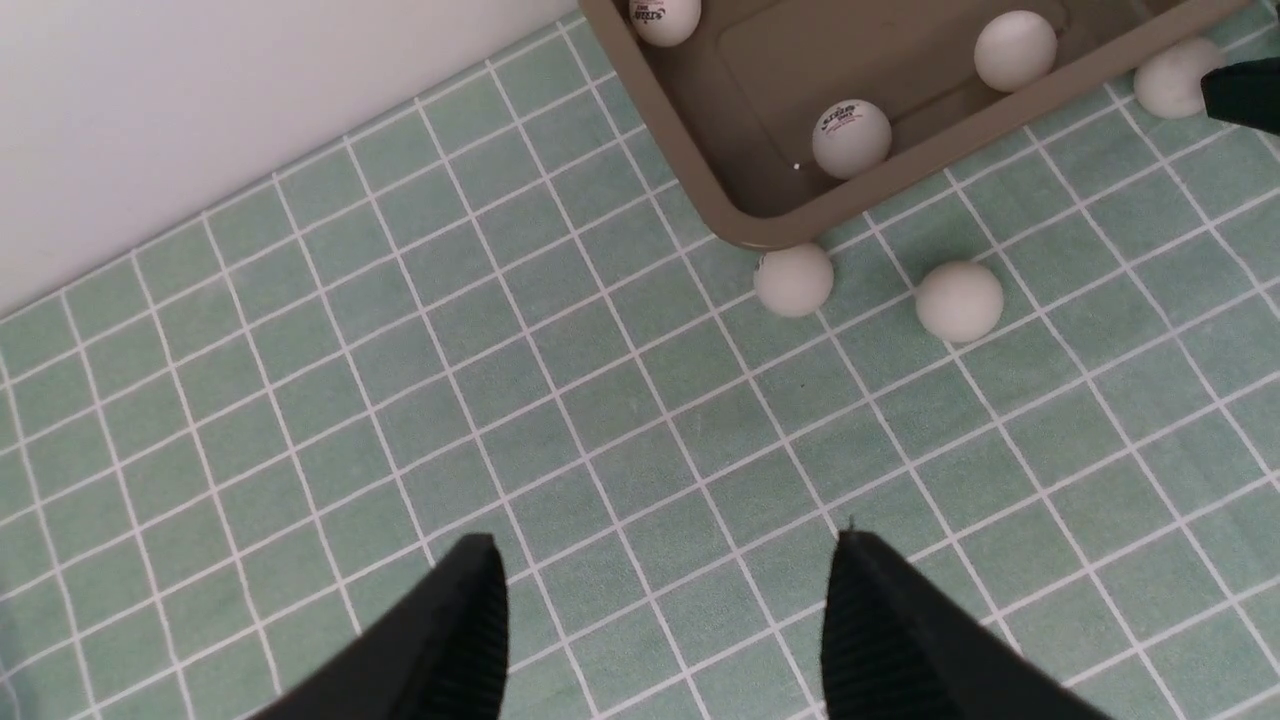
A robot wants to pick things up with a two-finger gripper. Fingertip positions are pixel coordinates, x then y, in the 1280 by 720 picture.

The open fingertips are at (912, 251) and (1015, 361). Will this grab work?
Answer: Yes

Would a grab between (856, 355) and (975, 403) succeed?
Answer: No

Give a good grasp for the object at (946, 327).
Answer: [[898, 283], [1011, 340]]

